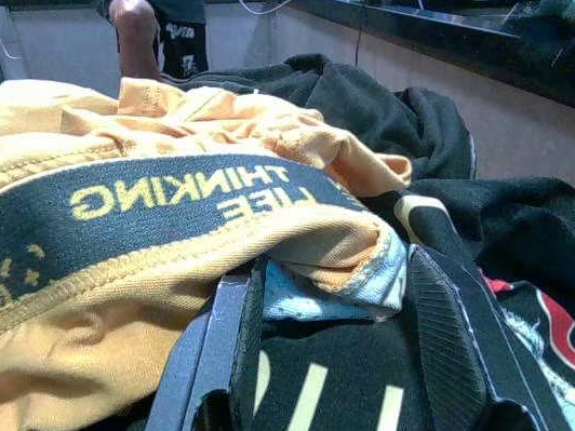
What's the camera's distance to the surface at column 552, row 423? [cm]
6.2 cm from the camera.
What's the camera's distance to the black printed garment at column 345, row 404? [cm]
10.4 cm from the camera.
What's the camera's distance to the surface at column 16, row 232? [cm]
10.2 cm from the camera.
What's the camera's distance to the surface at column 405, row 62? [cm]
78.3 cm from the camera.
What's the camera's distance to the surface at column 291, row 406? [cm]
10.4 cm from the camera.
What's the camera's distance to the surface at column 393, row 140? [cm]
24.5 cm from the camera.
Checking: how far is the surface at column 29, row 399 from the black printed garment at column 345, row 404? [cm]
Roughly 7.2 cm in a straight line.
